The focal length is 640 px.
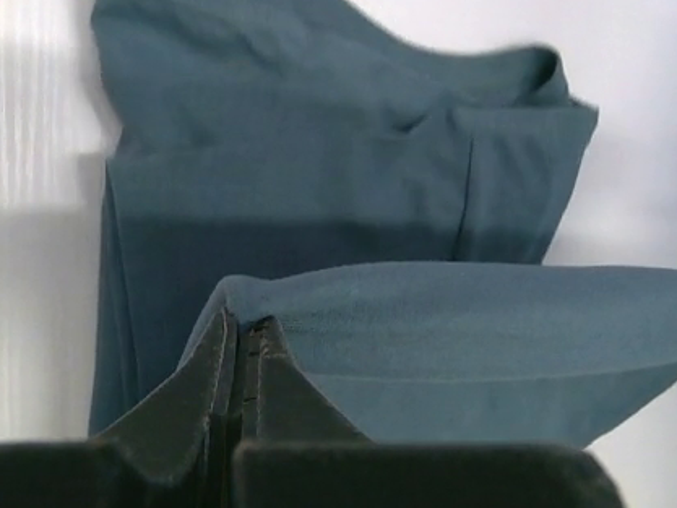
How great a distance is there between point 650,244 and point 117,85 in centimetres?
36.9

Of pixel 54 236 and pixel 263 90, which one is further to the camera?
pixel 263 90

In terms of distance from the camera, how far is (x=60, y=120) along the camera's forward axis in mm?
228

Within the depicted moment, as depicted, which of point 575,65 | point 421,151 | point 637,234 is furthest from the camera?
point 637,234

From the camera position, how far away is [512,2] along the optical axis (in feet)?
1.122

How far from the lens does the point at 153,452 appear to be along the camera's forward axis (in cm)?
7.1

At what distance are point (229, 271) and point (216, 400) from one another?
18.1 cm

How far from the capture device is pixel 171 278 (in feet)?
0.832

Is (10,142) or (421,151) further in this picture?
(421,151)

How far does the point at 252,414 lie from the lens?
86 mm

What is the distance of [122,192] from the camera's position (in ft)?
0.787

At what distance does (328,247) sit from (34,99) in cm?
14.0

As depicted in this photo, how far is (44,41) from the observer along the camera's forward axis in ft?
0.724

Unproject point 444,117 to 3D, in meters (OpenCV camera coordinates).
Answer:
(0.052, -0.068, 0.322)

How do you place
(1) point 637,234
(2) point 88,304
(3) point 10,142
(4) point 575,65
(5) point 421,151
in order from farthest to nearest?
1. (1) point 637,234
2. (4) point 575,65
3. (5) point 421,151
4. (2) point 88,304
5. (3) point 10,142

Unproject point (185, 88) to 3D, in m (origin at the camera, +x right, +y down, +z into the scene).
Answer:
(-0.061, -0.066, 0.247)

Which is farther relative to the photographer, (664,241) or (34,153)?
(664,241)

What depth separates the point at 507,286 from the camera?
0.212 meters

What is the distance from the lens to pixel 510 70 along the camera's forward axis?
1.131 ft

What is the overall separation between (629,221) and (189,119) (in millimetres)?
310

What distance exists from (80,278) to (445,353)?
142 millimetres

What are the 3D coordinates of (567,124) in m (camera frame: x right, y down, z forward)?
(0.126, -0.072, 0.365)

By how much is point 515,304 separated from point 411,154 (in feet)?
0.391
